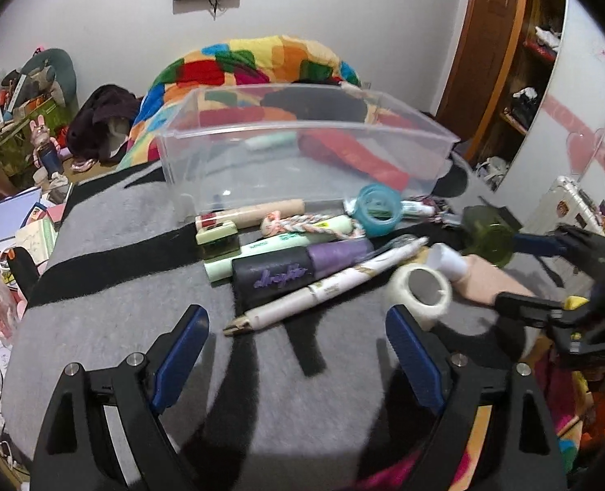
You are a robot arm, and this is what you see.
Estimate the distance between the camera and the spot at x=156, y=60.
1.07 m
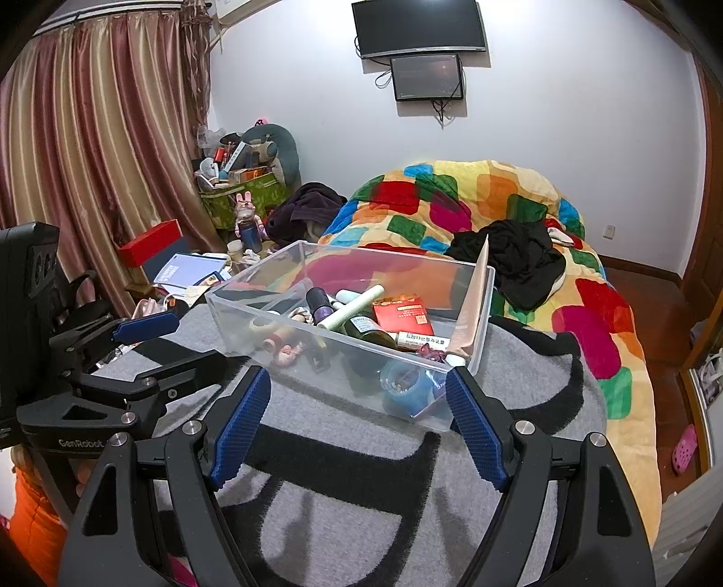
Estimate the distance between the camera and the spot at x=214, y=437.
0.06 m
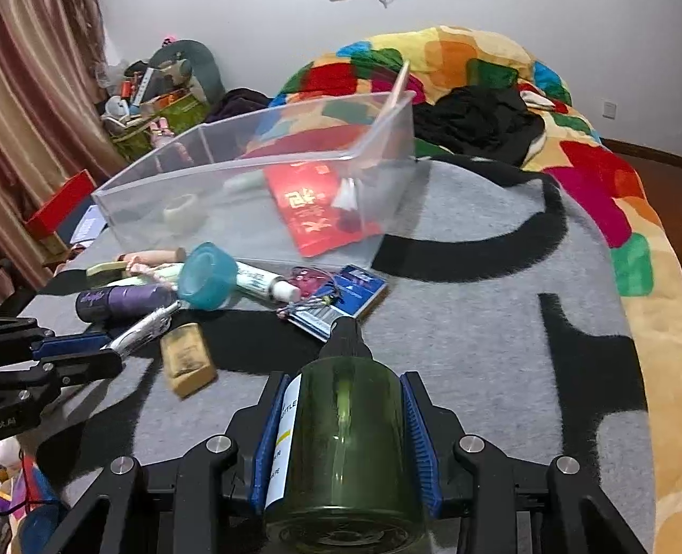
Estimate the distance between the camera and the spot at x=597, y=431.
0.09 m
